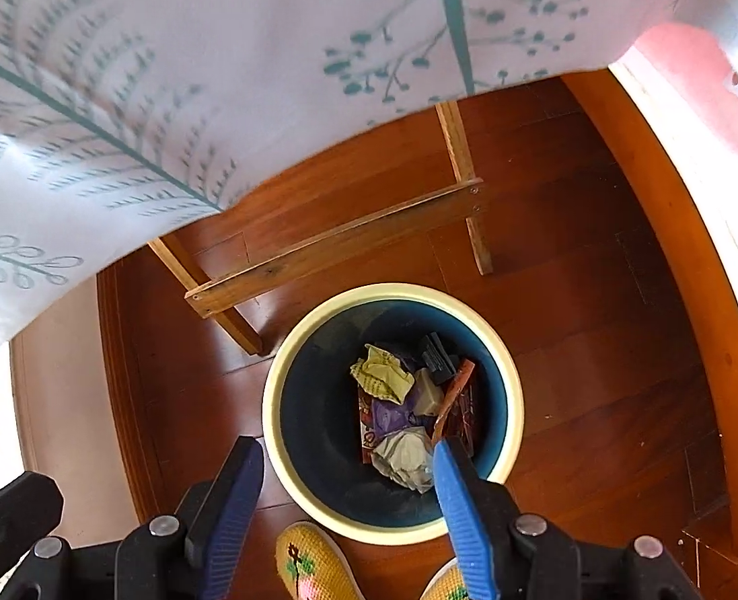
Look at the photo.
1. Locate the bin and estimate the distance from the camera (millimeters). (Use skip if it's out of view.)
(x=294, y=342), 367 millimeters
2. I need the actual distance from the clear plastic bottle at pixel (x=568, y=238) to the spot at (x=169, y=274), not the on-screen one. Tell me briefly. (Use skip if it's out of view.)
skip
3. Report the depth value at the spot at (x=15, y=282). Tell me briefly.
126 millimeters from the camera.
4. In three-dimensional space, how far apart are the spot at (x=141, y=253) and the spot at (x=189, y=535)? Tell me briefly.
Approximately 815 millimeters.
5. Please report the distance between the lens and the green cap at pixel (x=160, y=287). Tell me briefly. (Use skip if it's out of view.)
skip
